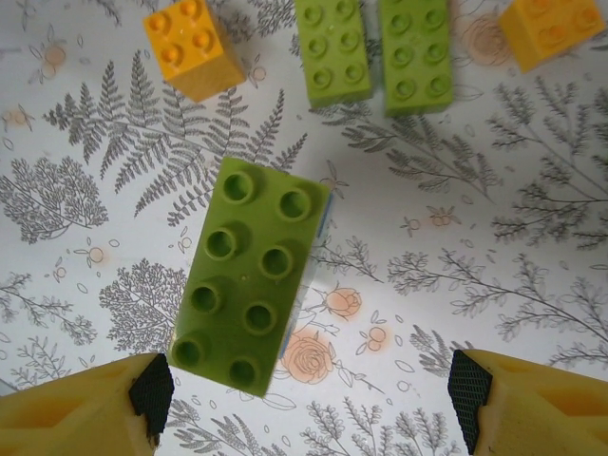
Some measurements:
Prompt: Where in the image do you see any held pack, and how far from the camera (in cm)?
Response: I can't see the held pack here.

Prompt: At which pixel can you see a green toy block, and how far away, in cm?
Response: (250, 275), 10cm

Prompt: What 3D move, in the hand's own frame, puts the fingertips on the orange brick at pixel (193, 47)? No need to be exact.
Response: left: 5cm; up: 7cm; forward: 12cm

